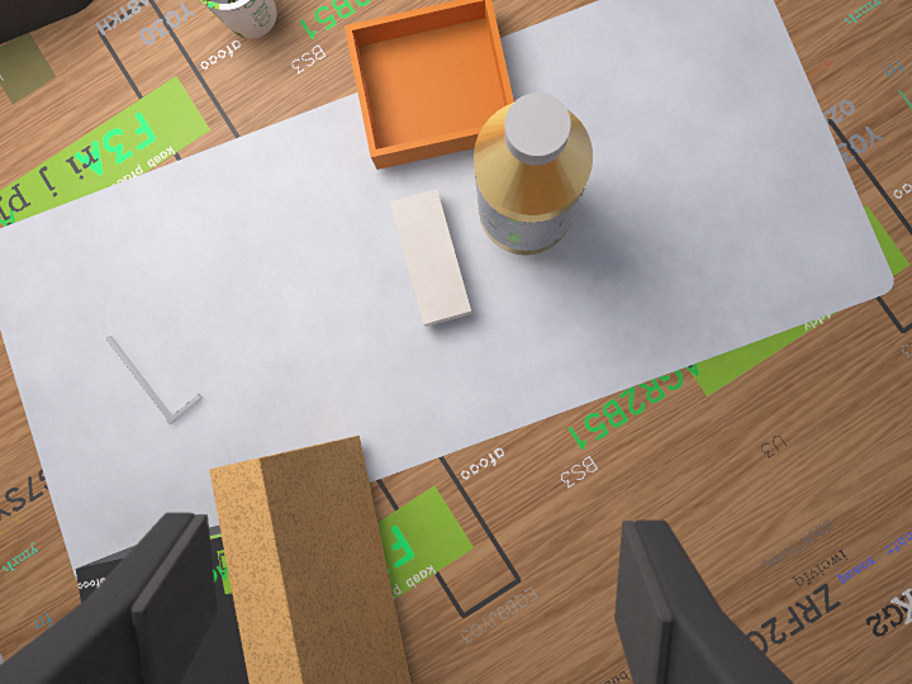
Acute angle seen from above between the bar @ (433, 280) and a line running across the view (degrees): 75°
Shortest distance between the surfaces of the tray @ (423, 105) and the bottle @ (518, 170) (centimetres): 1.7 centimetres
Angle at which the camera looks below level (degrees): 84°
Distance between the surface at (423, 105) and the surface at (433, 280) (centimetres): 12.1 centimetres
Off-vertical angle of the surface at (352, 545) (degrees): 17°
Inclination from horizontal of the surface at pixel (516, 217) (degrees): 88°
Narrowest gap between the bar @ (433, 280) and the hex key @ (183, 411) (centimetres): 15.5 centimetres
